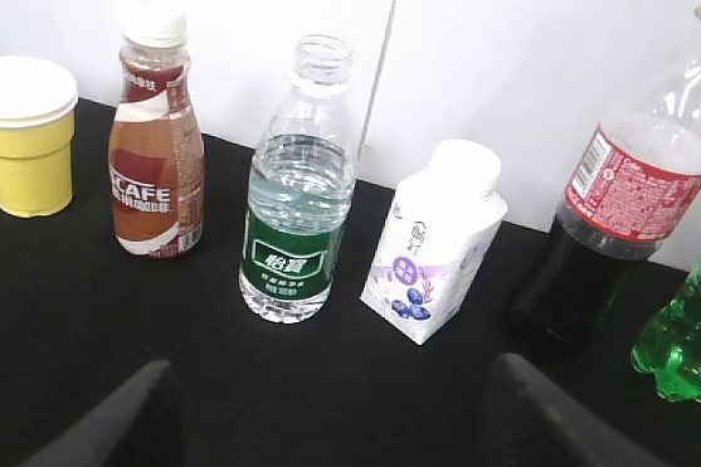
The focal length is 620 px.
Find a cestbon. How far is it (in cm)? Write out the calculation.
Pixel: (297, 189)
Edges: (271, 321), (332, 36)
Apparent size = √((332 - 271)² + (321 - 36)²) = 291 px
Real size ≈ 16.6 cm
Depth = focal length × real size / apparent size = 620 × 16.6 / 291 = 35.4 cm
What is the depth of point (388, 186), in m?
0.528
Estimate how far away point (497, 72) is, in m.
0.452
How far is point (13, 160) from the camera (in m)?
0.380
